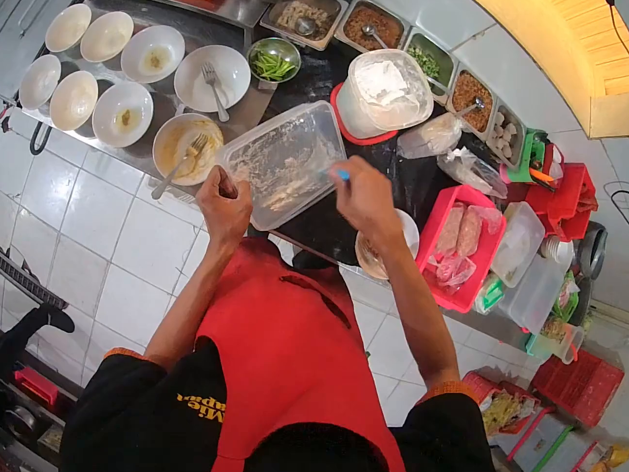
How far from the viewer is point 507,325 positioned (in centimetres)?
93.2

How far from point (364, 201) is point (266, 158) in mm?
222

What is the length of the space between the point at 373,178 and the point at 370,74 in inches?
11.64

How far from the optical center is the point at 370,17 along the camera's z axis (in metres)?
0.598

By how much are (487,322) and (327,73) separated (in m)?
0.950

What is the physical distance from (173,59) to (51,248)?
150.4 cm

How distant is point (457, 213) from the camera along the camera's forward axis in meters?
0.771

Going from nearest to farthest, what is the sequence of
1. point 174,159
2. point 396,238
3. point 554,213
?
point 396,238 → point 174,159 → point 554,213

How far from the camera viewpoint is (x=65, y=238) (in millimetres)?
1298

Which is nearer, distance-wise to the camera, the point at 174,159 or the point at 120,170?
the point at 174,159

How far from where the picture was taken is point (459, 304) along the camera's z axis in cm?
74.3

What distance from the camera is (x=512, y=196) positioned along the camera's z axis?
85.7cm

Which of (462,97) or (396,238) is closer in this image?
(396,238)

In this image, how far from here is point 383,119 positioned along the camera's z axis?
552 mm

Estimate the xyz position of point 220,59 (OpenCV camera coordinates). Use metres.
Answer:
(-0.206, -0.406, 0.578)

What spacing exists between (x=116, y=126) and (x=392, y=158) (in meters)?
0.691

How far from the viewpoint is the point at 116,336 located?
1426 millimetres

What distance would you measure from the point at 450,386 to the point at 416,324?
0.378 ft

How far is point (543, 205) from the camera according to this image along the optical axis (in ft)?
2.507

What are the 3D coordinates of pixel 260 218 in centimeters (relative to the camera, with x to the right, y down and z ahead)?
(-10.6, -3.3, 57.7)

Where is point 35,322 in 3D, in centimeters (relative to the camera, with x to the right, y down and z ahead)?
(-177.4, 58.0, 123.9)

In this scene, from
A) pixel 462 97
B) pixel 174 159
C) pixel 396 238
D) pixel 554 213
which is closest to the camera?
pixel 396 238

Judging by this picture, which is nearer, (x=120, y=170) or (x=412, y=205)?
(x=412, y=205)
